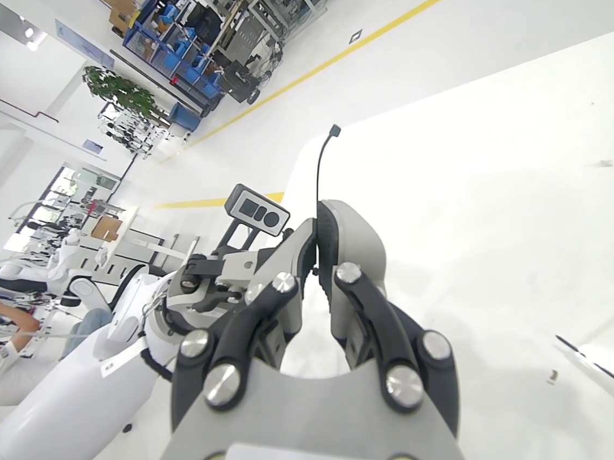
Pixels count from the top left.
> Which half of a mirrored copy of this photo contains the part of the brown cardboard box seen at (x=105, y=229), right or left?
Right.
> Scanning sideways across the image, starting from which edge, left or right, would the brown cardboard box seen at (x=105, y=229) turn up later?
Right.
